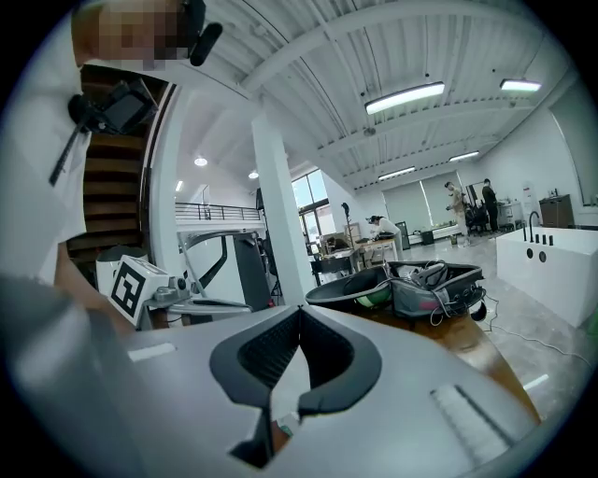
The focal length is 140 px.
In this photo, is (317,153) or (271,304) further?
(317,153)

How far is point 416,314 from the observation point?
36.9cm

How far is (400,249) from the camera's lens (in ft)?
9.158

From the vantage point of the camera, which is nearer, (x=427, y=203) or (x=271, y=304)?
(x=271, y=304)

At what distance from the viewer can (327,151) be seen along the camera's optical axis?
8.427 feet

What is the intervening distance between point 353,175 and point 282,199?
3.854m

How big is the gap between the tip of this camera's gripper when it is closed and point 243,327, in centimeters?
5.0

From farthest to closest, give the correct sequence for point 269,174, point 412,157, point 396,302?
point 412,157
point 269,174
point 396,302

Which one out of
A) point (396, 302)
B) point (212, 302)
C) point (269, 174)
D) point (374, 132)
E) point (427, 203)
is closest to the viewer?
point (212, 302)

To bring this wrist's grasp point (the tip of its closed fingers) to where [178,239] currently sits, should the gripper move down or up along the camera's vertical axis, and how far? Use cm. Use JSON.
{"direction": "up", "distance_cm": 4.0}

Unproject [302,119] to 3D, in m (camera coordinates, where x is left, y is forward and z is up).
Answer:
(-0.026, 1.816, 1.816)

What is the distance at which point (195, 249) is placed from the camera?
39.33 inches

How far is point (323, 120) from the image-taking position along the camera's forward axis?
1883mm

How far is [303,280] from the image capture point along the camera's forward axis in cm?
117.5

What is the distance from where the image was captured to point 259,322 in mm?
71

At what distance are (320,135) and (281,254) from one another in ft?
7.589

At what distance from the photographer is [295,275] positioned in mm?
1163

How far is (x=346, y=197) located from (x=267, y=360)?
236.20 inches

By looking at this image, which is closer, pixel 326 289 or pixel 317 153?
pixel 326 289

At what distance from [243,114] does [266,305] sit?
2.083m

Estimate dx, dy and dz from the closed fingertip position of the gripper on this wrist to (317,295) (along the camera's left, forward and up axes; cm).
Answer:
(-9.7, 61.8, -26.1)

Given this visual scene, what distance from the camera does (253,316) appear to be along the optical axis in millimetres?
77

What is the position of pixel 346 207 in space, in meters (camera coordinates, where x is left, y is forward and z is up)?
(-0.914, 2.721, 0.591)

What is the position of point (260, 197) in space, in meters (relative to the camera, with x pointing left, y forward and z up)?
(0.599, 2.011, 0.591)

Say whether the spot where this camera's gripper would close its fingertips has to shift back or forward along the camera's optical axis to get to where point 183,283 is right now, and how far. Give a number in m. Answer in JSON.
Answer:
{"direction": "forward", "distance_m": 0.074}

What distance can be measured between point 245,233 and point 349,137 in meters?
2.517

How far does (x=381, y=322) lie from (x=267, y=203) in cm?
121.6
